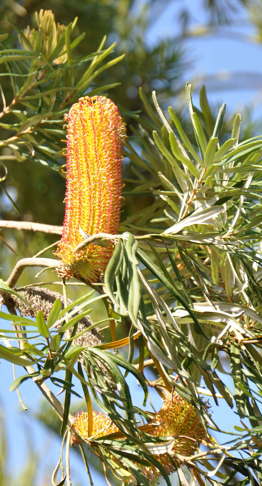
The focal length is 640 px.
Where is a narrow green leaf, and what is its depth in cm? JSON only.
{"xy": [113, 269], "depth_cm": 56.1}
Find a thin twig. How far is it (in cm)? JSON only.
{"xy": [28, 264], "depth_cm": 66.5}
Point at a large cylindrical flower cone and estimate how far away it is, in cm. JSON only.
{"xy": [91, 185], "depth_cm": 62.8}
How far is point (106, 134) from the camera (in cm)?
64.5
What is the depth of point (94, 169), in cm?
63.3
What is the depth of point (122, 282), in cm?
56.6
